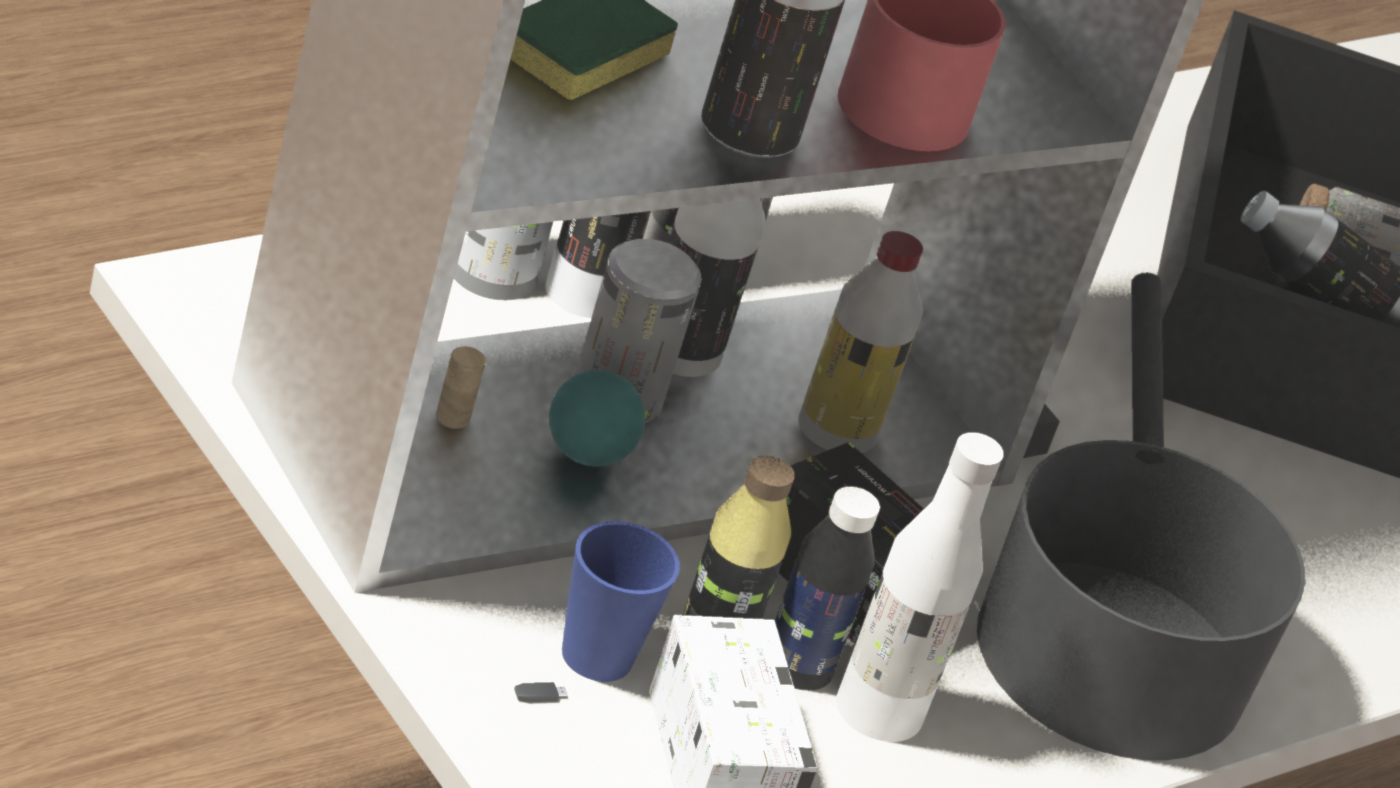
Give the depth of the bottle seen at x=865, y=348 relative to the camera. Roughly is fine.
about 2.5 m
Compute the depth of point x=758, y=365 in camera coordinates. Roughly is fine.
about 2.6 m
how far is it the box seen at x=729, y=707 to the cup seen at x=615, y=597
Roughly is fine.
about 0.1 m
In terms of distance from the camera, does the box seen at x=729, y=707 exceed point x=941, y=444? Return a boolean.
false
